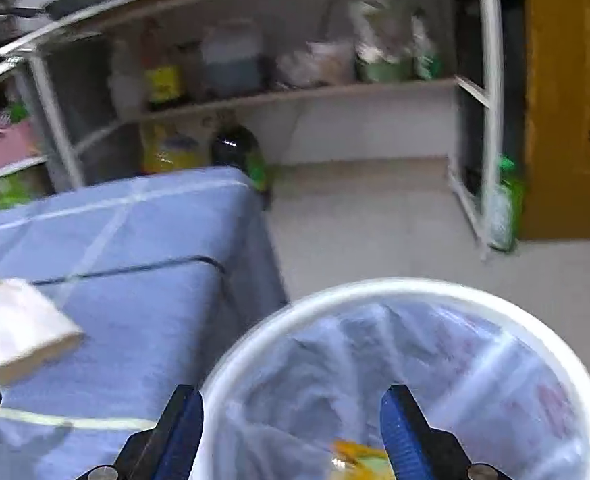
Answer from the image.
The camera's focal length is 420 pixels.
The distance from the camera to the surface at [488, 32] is 67.9 cm.
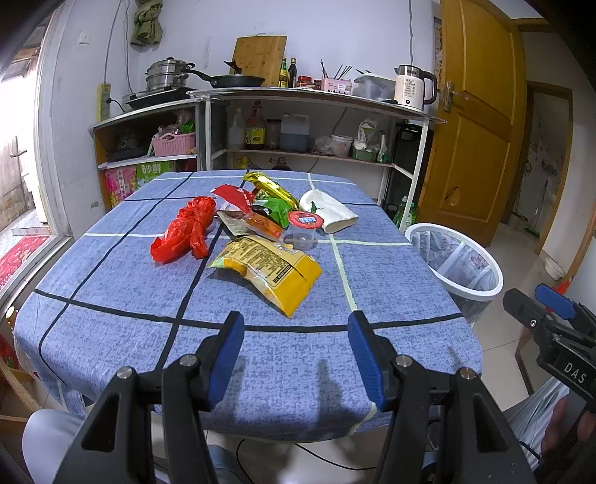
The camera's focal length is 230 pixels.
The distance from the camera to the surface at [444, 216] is 115.9 cm.
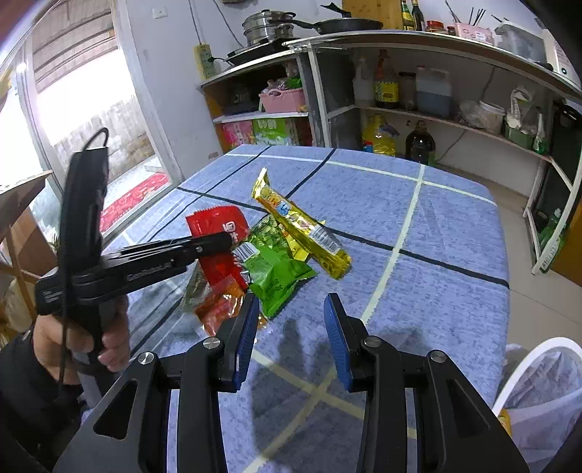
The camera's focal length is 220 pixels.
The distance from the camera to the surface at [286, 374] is 14.9 cm.
